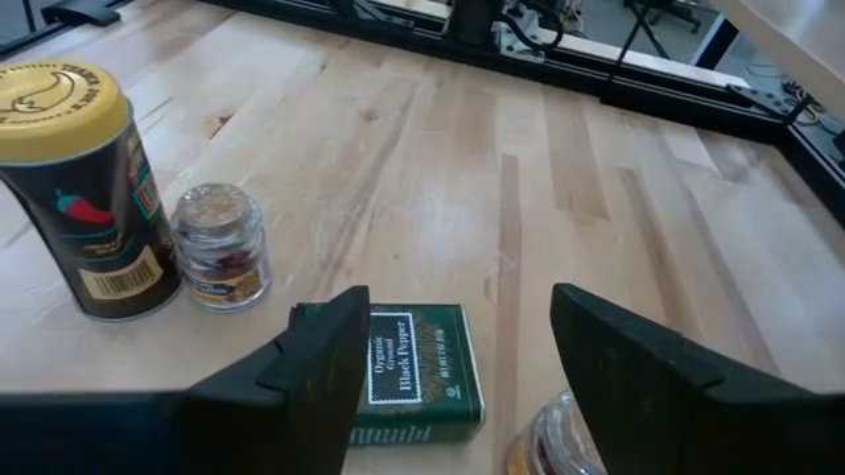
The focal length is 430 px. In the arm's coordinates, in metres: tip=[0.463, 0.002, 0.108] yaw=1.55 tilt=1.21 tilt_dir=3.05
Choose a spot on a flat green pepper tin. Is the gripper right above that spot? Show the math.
Flat green pepper tin: at (411, 376)
Where the gripper would land: (399, 468)
Error right in the picture ≈ 0.000 m
Error up in the picture ≈ 0.024 m
Picture right, in the arm's axes = (cos(yaw), sin(yaw)) = (cos(1.55), sin(1.55)) = (0.021, 1.000)
Picture up, in the arm's axes = (-sin(yaw), cos(yaw)) = (-1.000, 0.021)
Move = error right × picture right + error up × picture up = 0.000 × (0.021, 1.000) + 0.024 × (-1.000, 0.021) = (-0.024, 0.001) m
New position = tip + move = (0.463, 0.002) + (-0.024, 0.001) = (0.439, 0.003) m
Length of the move = √((-0.024)² + 0.001²) = 0.024 m
Lined up (within 0.02 m)? 0.024 ≥ 0.02, so no
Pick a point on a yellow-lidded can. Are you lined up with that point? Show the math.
Yellow-lidded can: at (79, 198)
Where the gripper would land: (399, 468)
Error right in the picture ≈ -0.131 m
Error up in the picture ≈ 0.054 m
Picture right, in the arm's axes = (cos(yaw), sin(yaw)) = (cos(1.55), sin(1.55)) = (0.021, 1.000)
Picture up, in the arm's axes = (-sin(yaw), cos(yaw)) = (-1.000, 0.021)
Move = error right × picture right + error up × picture up = -0.131 × (0.021, 1.000) + 0.054 × (-1.000, 0.021) = (-0.057, -0.130) m
New position = tip + move = (0.463, 0.002) + (-0.057, -0.130) = (0.406, -0.128) m
Length of the move = √((-0.057)² + (-0.130)²) = 0.142 m
Lined up (within 0.02 m)? 0.142 ≥ 0.02, so no
